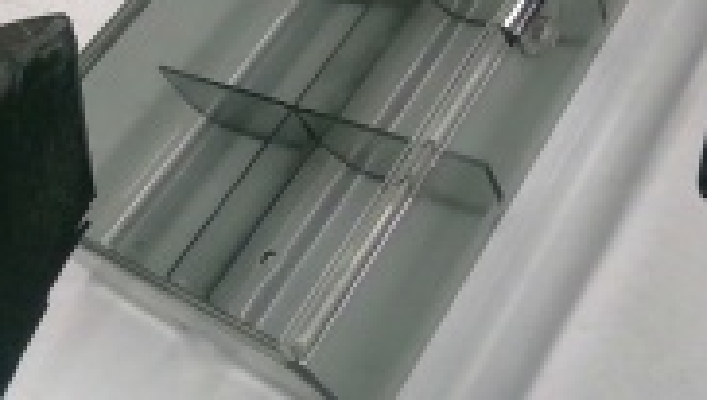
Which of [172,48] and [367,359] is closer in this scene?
[367,359]

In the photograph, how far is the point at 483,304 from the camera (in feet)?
0.656

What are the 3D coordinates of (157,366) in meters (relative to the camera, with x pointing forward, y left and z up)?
(0.229, 0.052, -0.044)

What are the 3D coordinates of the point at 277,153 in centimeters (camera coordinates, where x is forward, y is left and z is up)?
(25.1, 2.2, 1.4)

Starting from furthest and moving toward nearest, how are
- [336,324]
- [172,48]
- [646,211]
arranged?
[172,48] → [646,211] → [336,324]

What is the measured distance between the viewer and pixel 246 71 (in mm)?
280

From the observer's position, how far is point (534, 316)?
7.61 inches

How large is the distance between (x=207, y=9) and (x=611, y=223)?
14.3 cm

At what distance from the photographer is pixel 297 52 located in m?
0.275

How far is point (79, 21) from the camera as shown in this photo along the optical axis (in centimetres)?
34.8

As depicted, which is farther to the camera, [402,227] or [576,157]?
[576,157]

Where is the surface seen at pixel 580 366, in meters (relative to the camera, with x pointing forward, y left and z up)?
(0.182, -0.048, -0.035)

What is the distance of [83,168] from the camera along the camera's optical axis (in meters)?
0.103

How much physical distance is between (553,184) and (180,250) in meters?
0.107

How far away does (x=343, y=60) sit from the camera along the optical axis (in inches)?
10.28

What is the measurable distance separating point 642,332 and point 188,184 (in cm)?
14.1

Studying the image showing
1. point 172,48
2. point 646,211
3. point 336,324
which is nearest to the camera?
point 336,324

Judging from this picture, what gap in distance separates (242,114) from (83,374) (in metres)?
0.085

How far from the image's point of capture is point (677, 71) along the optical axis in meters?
0.214

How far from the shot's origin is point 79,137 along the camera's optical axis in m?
0.102

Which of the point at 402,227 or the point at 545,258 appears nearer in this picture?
the point at 402,227

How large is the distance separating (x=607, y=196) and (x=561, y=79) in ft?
0.104

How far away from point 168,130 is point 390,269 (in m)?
0.124
